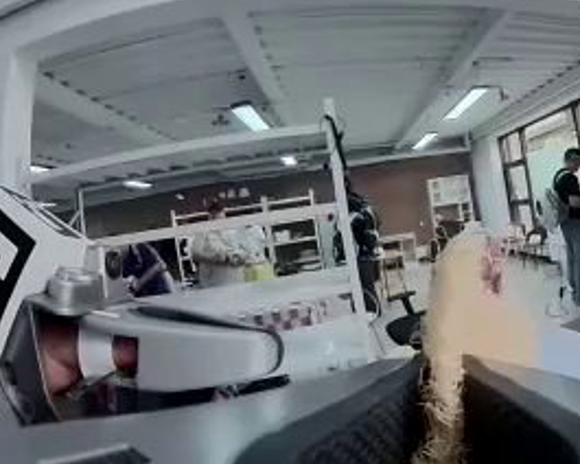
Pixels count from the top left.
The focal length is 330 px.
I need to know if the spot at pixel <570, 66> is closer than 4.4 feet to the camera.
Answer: no
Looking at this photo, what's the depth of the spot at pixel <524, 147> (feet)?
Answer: 11.7
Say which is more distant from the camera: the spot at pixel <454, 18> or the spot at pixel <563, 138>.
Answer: spot at pixel <563, 138>
